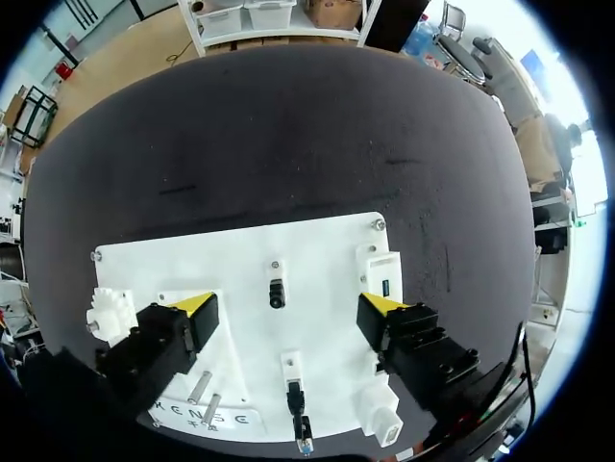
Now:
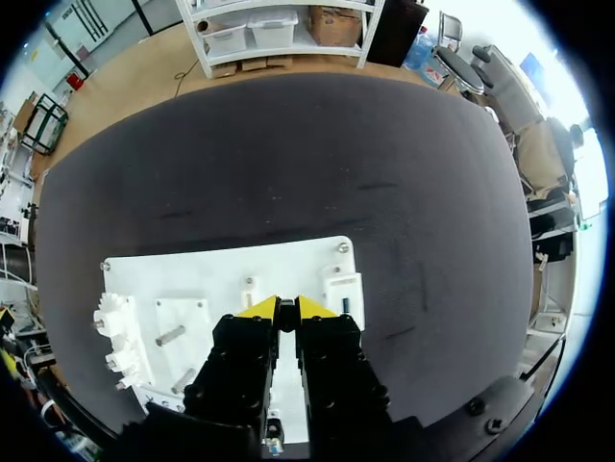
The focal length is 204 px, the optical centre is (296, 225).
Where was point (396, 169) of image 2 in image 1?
[419, 147]
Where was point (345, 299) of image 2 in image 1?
[385, 281]
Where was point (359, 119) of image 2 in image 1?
[381, 94]
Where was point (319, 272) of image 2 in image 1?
[353, 252]
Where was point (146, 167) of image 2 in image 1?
[143, 140]
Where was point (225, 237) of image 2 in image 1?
[241, 214]
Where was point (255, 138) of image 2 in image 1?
[272, 105]
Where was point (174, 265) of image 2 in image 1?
[179, 250]
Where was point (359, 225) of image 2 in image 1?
[389, 202]
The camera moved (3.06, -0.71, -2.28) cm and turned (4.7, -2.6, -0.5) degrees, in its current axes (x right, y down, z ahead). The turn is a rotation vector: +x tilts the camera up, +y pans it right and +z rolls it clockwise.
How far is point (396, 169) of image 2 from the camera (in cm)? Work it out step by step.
In image 1: (419, 147)
Lens distortion: too large to triangulate
Depth ≈ 20.3 cm
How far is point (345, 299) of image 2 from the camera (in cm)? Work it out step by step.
In image 1: (385, 281)
Lens distortion: too large to triangulate
Depth ≈ 15.0 cm
